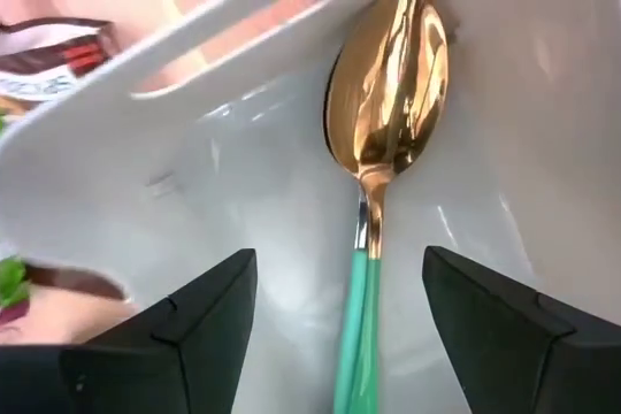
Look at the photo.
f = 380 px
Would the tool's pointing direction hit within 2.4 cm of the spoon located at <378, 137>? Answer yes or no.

No

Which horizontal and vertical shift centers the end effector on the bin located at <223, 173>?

4.9 cm left / 1.3 cm up

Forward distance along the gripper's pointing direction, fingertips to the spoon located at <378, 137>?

2.9 cm

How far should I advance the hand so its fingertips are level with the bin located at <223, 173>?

5.8 cm

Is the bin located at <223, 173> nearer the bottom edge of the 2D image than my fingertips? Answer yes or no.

No

